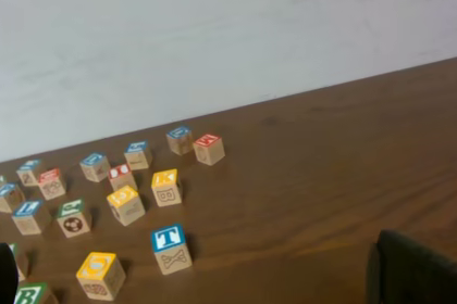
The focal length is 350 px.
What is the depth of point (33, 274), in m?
0.378
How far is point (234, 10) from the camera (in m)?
0.550
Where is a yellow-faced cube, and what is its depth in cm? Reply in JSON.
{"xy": [100, 275], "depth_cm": 31.1}
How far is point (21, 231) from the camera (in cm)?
44.1
